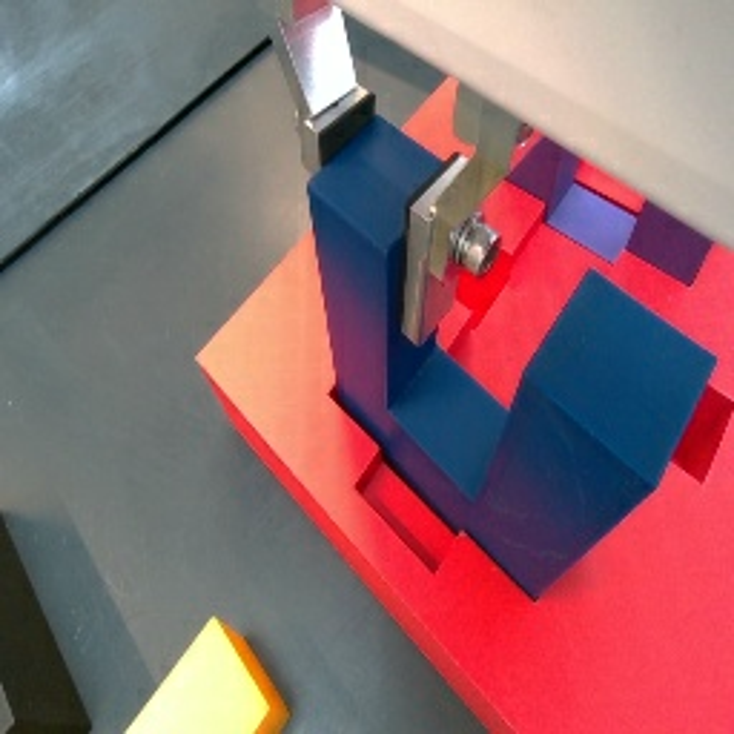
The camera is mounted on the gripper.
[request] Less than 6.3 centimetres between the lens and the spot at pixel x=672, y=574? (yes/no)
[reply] No.
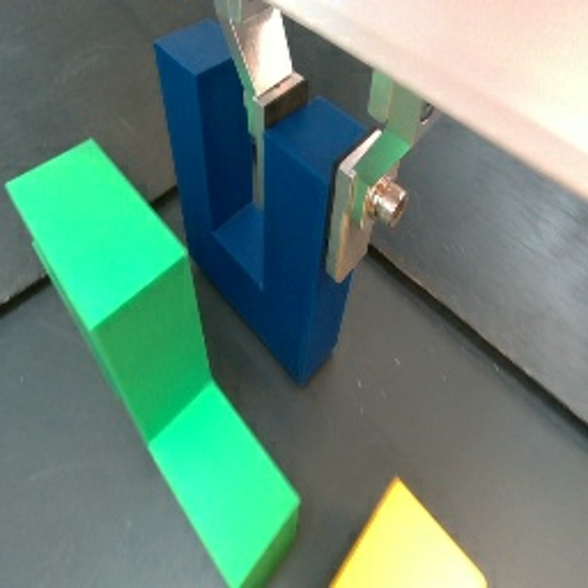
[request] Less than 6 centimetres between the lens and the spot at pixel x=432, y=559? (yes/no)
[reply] No.
